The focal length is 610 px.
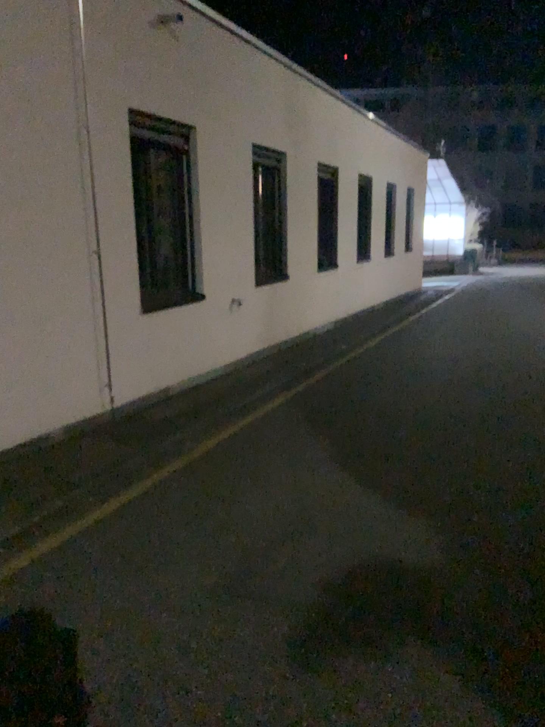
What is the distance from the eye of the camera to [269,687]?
209cm

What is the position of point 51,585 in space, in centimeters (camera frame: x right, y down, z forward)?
(-101, 105, 277)

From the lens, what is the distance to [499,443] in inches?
173

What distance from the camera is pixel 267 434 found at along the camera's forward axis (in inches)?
193

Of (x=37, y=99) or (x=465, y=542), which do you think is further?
(x=37, y=99)

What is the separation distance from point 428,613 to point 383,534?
709mm

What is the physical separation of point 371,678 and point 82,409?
3329 mm

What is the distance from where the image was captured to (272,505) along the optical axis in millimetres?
3570

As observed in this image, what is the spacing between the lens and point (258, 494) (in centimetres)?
375

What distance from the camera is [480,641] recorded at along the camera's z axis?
90.2 inches

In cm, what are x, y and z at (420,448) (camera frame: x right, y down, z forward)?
(107, 67, 438)

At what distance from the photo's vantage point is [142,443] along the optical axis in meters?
4.65

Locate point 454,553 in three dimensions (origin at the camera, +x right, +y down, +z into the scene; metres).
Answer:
(0.89, 0.96, 2.94)

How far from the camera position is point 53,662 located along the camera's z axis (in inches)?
88.4

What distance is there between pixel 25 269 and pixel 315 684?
3.25 metres

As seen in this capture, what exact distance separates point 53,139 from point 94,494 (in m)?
2.49

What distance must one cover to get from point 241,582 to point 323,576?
1.23ft

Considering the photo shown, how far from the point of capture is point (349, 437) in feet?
15.5

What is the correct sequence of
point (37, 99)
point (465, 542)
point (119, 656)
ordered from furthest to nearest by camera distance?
1. point (37, 99)
2. point (465, 542)
3. point (119, 656)

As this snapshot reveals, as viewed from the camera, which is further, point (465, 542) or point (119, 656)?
point (465, 542)

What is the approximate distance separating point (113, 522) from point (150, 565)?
57 centimetres

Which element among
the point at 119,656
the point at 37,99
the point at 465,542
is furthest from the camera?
the point at 37,99
